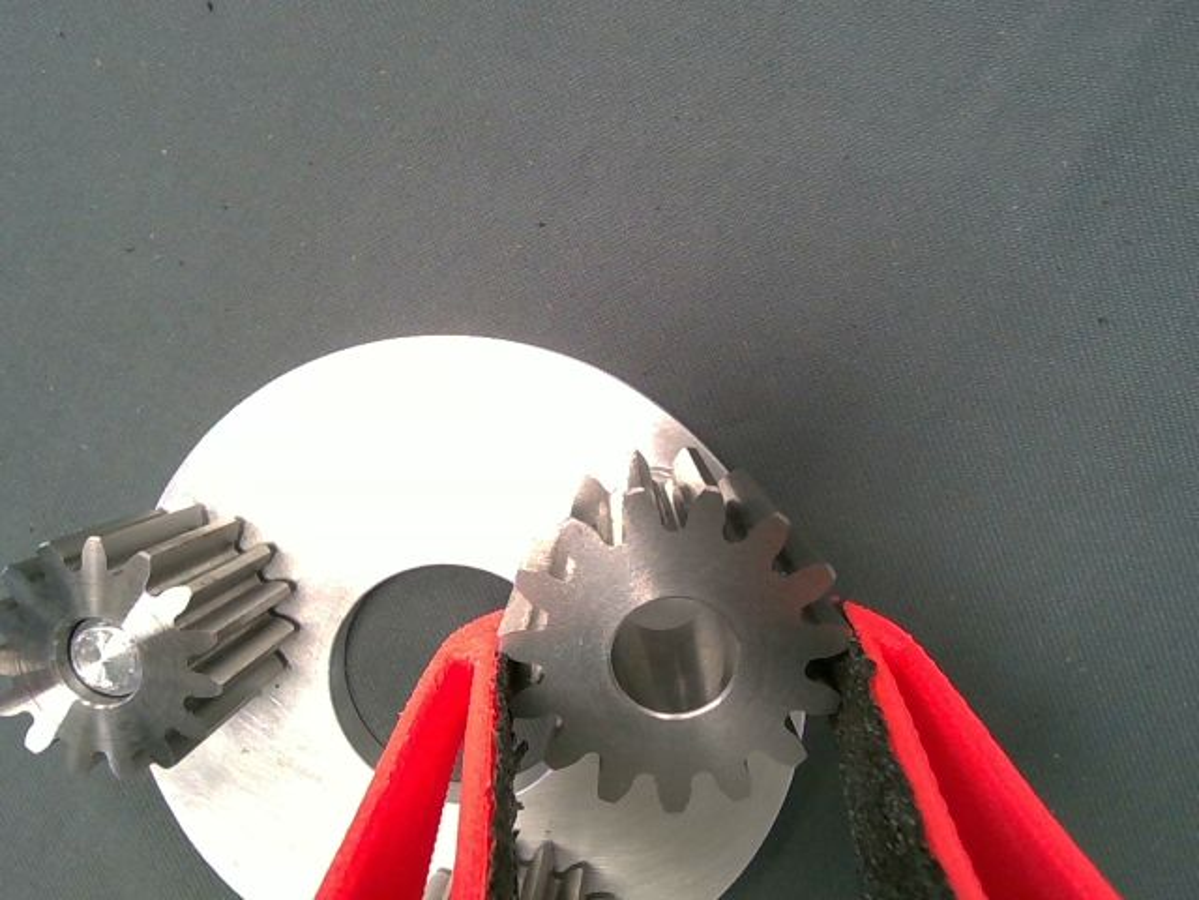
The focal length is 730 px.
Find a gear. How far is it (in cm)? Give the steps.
Location: (143, 629)
Opposite edges: (118, 521), (169, 765)
Span in the image = √((169 - 118)² + (765 - 521)²) = 249 px
Real span ≈ 4.2 cm
Distance = focal length × real span / span in the image = 730 × 4.2 / 249 = 12.3 cm
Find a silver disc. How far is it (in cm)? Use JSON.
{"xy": [394, 458], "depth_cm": 13.7}
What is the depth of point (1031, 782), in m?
0.145
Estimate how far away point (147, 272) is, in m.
0.143
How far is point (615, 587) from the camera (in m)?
0.084
